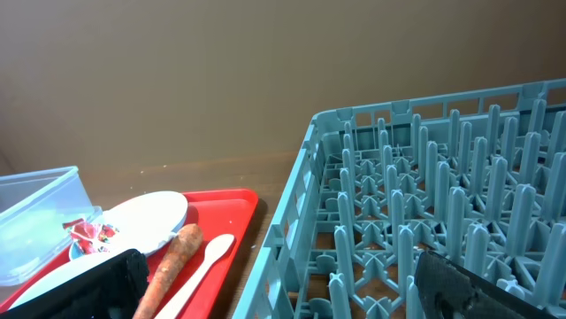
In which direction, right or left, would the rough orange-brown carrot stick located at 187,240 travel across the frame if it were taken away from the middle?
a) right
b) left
b) left
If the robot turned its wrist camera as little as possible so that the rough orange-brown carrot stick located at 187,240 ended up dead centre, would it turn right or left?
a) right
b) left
b) left
